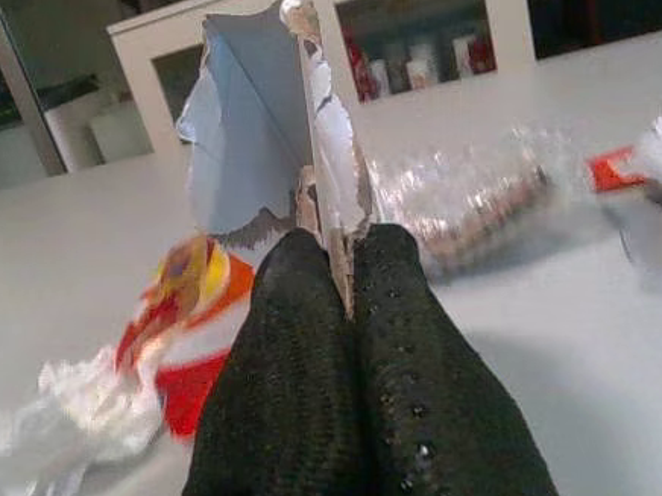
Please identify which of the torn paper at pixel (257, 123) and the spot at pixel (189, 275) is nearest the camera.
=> the torn paper at pixel (257, 123)
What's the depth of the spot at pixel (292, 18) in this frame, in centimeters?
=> 11.6 centimeters
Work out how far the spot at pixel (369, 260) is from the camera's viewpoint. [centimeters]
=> 8.2 centimeters
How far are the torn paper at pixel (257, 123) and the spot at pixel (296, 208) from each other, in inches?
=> 0.8 inches
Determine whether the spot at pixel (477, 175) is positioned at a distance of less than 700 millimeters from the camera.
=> yes
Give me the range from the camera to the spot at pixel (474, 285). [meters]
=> 0.304 meters
